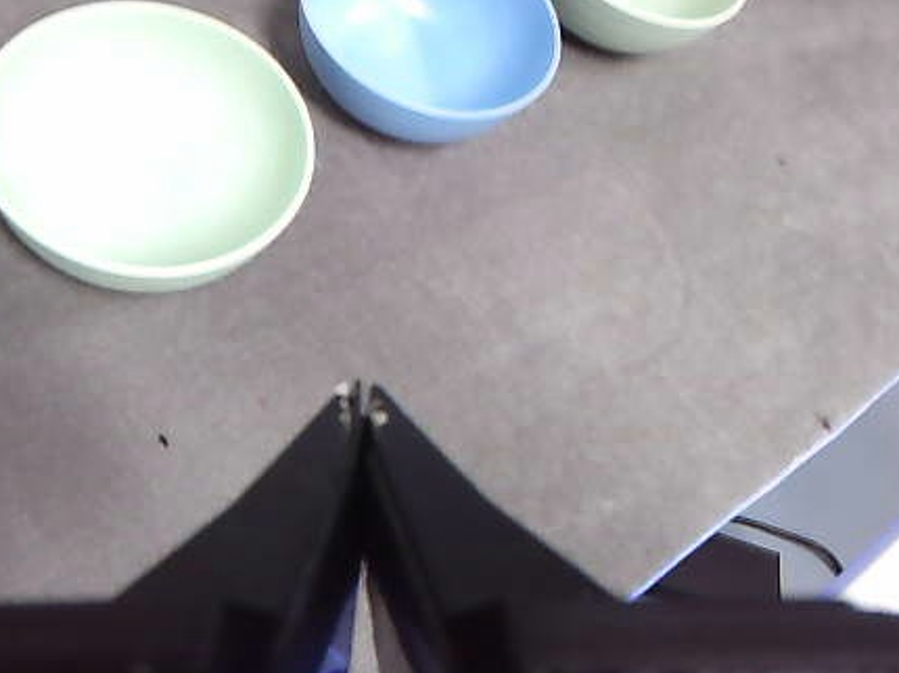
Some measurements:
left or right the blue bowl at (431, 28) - Right
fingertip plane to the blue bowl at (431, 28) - 415 millimeters
